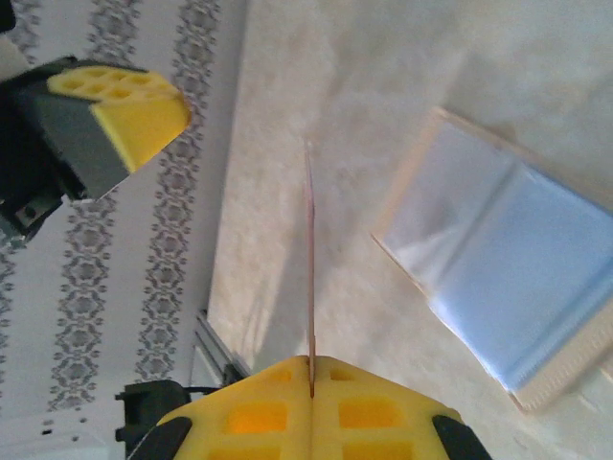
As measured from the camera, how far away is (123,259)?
2.208 feet

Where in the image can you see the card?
(310, 267)

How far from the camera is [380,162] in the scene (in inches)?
11.92

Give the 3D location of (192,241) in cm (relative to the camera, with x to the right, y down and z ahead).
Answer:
(-21.9, 1.5, 72.6)

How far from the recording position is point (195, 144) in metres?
0.707

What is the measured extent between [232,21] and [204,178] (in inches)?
11.95

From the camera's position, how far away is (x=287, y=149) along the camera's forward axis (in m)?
0.458

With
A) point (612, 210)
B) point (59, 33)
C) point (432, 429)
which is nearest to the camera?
point (432, 429)

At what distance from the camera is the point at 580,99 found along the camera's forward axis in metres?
0.177

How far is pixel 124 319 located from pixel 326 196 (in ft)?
1.676

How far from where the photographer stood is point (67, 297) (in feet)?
2.096

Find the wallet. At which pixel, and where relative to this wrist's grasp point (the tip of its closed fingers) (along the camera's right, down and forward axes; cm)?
(508, 259), offset (10.7, -2.2, 10.7)

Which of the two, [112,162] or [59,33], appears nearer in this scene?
[112,162]

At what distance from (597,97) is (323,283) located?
0.815 ft

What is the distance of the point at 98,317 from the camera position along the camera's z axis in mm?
665

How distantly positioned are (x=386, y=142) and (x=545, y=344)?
0.180 m

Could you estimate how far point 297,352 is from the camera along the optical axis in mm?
390

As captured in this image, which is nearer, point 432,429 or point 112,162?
point 432,429

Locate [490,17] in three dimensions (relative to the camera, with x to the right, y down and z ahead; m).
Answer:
(0.111, -0.130, 0.224)
